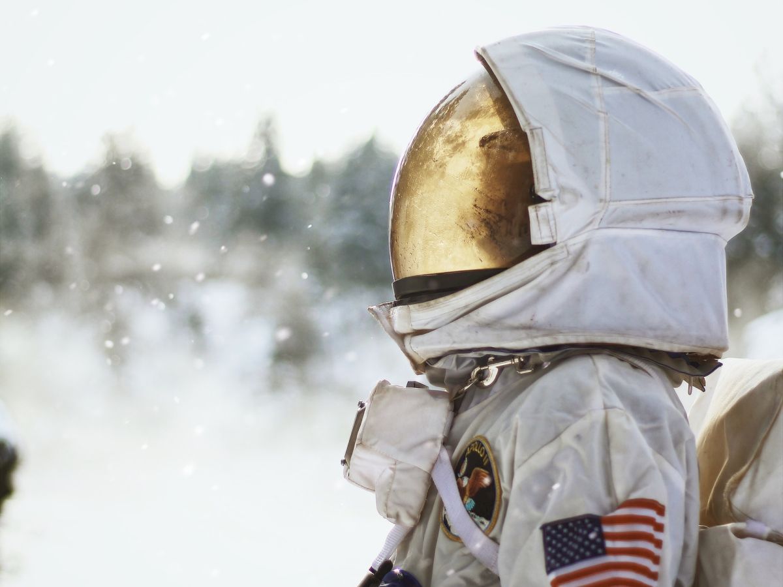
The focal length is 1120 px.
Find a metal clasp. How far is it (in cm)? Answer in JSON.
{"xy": [494, 371], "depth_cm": 130.7}
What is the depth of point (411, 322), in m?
1.31
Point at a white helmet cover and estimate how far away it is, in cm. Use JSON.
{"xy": [602, 208], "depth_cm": 121.4}
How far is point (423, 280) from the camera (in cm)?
132.1
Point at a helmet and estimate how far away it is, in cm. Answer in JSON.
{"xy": [462, 195], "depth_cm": 129.6}
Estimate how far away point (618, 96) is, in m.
1.25
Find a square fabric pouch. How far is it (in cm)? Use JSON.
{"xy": [398, 447], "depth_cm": 127.8}
